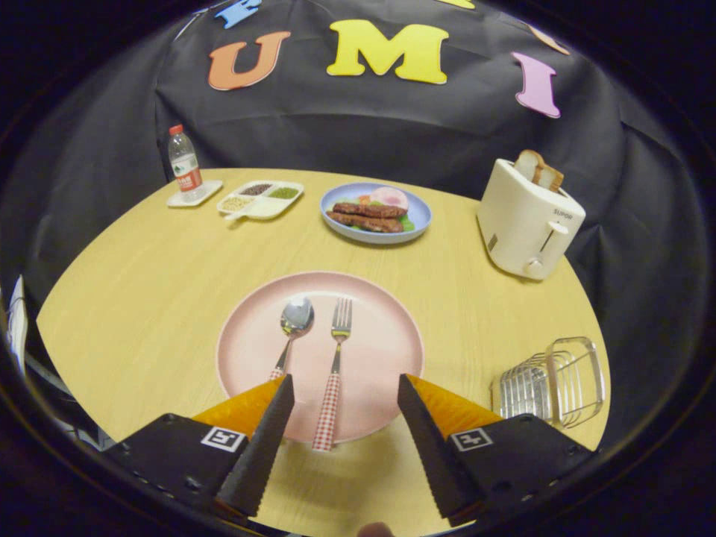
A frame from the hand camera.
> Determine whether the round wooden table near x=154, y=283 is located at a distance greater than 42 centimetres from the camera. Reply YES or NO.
NO.
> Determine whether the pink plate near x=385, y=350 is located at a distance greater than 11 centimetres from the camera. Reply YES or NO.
YES.
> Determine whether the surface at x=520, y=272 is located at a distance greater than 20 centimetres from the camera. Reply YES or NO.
YES.
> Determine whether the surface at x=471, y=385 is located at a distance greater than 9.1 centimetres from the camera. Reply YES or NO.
YES.
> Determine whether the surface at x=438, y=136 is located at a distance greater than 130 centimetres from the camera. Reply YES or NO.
NO.
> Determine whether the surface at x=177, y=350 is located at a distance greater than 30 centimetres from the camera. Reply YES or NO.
NO.
